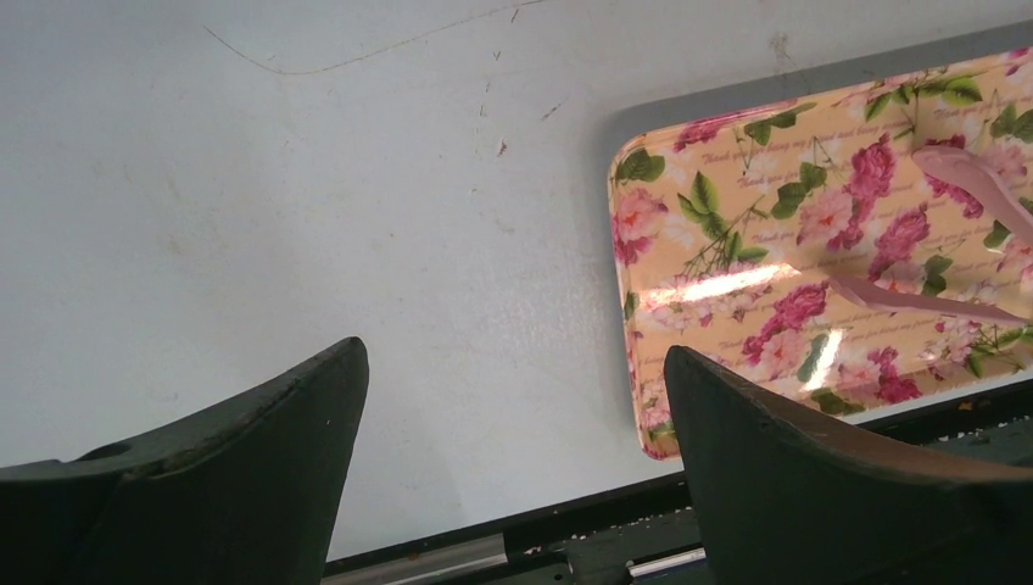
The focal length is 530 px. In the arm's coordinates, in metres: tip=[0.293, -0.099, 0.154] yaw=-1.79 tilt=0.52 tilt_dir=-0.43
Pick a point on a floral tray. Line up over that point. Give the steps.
Floral tray: at (776, 194)
Where the gripper would land: (482, 228)
Error right in the image ≈ 0.166 m
Error up in the image ≈ 0.015 m
Image right, in the arm's axes = (cos(yaw), sin(yaw)) = (cos(-1.79), sin(-1.79)) = (-0.217, -0.976)
Image up, in the arm's axes = (-sin(yaw), cos(yaw)) = (0.976, -0.217)
Move = error right × image right + error up × image up = 0.166 × (-0.217, -0.976) + 0.015 × (0.976, -0.217) = (-0.021, -0.165) m
Goal = tip + move = (0.293, -0.099) + (-0.021, -0.165) = (0.272, -0.264) m
Length of the move = √((-0.021)² + (-0.165)²) = 0.166 m
Lined up before the move (within 0.02 m)? 0.166 ≥ 0.02, so no
